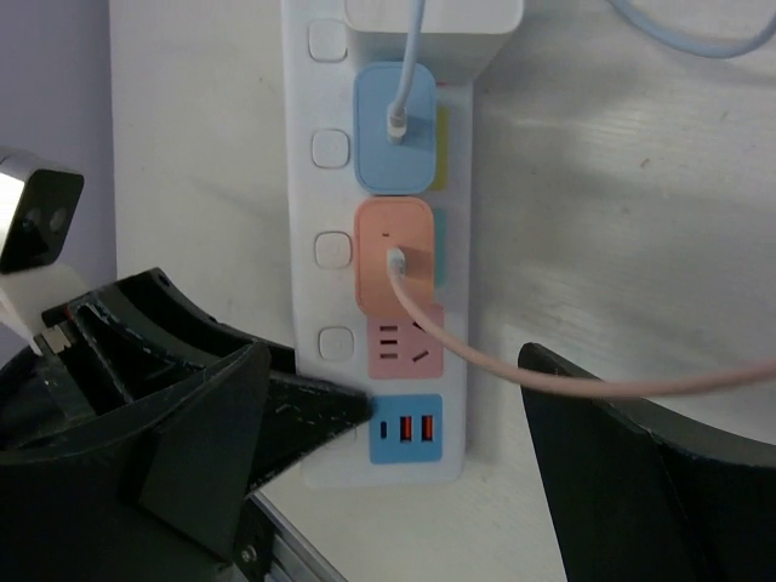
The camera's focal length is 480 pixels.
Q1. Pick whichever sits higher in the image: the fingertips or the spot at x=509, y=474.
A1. the fingertips

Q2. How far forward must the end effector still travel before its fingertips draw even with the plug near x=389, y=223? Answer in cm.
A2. 4.4 cm

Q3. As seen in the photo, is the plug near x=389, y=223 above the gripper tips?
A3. yes

